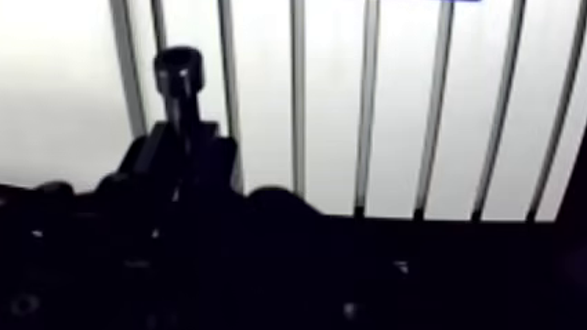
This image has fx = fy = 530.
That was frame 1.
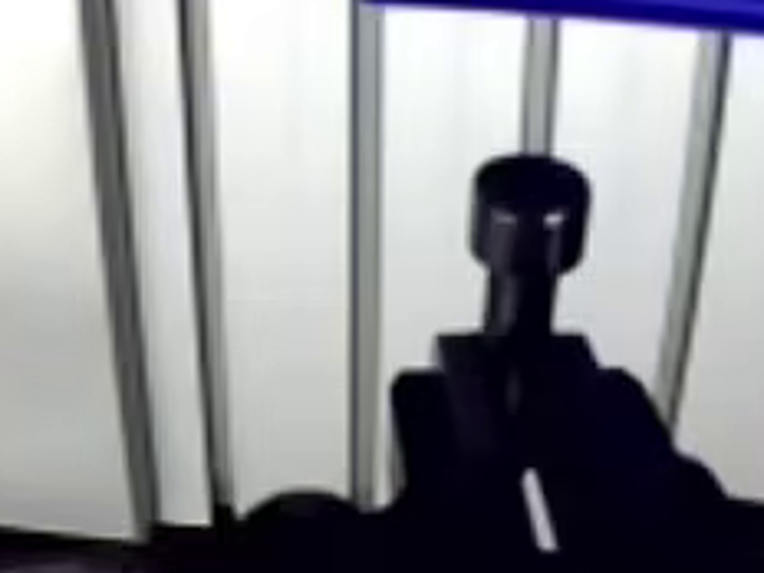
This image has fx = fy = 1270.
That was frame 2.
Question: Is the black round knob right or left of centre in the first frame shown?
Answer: left

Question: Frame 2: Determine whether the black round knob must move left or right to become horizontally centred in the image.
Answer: left

